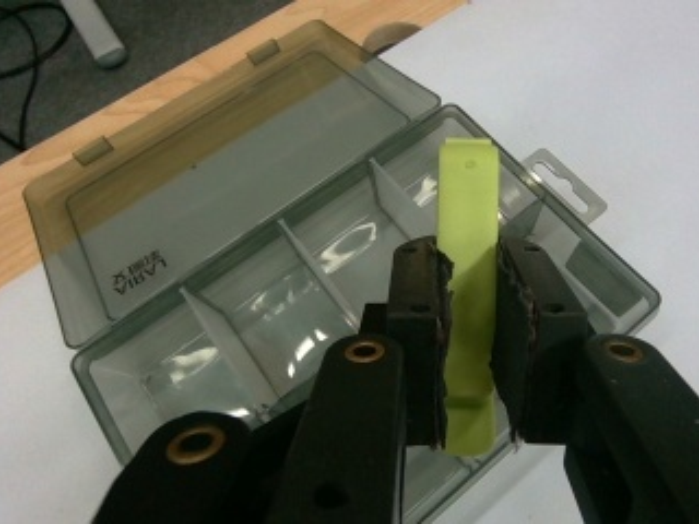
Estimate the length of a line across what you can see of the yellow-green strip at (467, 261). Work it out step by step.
Actual span ≈ 6.6 cm
Edge pixels: (467, 138), (467, 457)
Span in the image = 457 - 138 = 319 px
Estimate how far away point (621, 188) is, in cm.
24.9
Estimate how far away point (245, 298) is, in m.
0.225
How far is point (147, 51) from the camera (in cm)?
117.5
